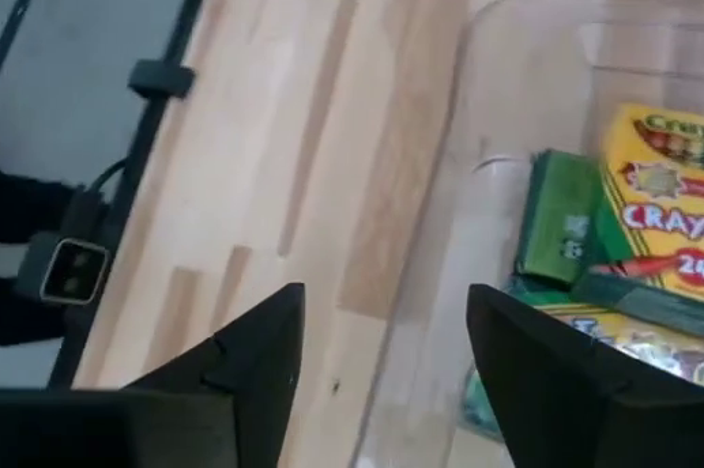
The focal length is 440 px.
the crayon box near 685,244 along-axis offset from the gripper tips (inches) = 2.7
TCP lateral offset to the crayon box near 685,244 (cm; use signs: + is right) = 12.7
